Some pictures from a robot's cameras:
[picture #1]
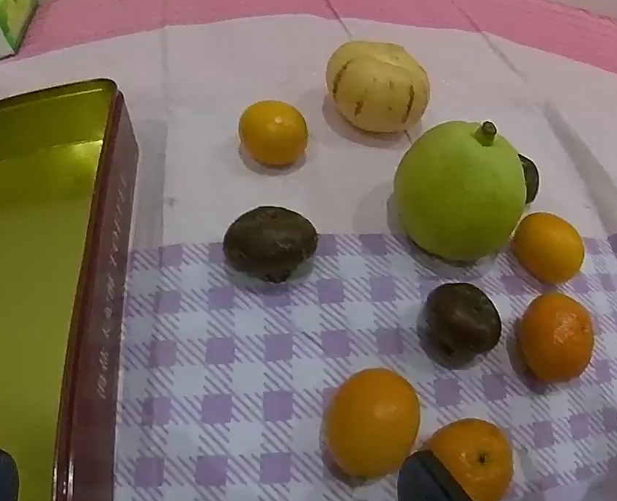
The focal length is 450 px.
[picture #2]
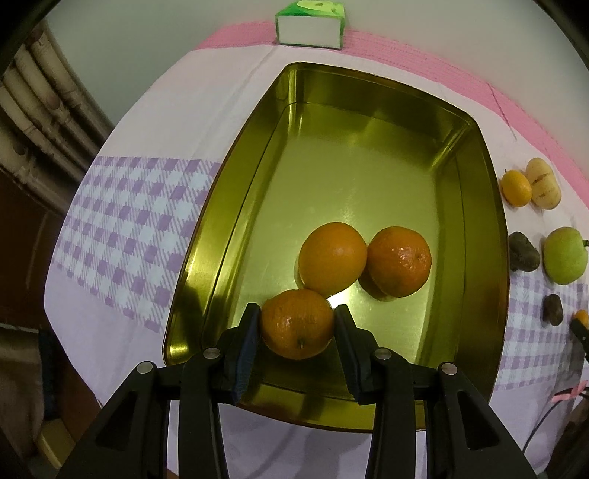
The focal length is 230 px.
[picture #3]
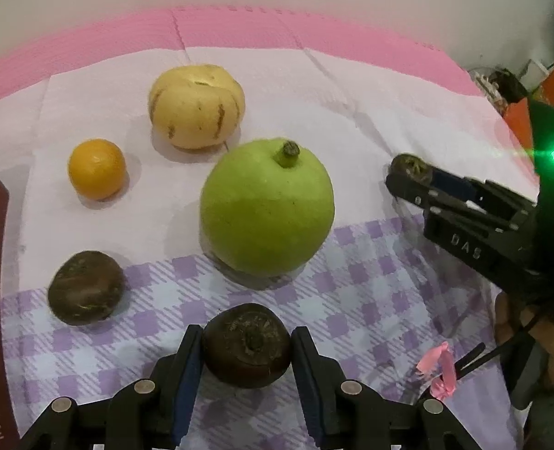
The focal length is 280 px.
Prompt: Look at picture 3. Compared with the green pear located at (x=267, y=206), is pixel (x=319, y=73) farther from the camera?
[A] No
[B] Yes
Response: B

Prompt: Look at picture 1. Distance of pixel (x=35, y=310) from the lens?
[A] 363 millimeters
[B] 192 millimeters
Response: B

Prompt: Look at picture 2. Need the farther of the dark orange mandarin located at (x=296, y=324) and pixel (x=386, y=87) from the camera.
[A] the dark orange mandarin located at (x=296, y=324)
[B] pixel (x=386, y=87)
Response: B

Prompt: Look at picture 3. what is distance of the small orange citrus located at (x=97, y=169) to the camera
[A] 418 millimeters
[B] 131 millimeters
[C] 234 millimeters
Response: B

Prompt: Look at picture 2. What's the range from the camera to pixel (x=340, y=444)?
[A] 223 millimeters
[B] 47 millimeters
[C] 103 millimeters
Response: C

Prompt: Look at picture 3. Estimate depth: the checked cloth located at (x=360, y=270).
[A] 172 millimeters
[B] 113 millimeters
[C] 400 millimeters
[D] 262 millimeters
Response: A

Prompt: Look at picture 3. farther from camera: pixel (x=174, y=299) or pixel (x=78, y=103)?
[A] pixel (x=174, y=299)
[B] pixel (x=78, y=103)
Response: B

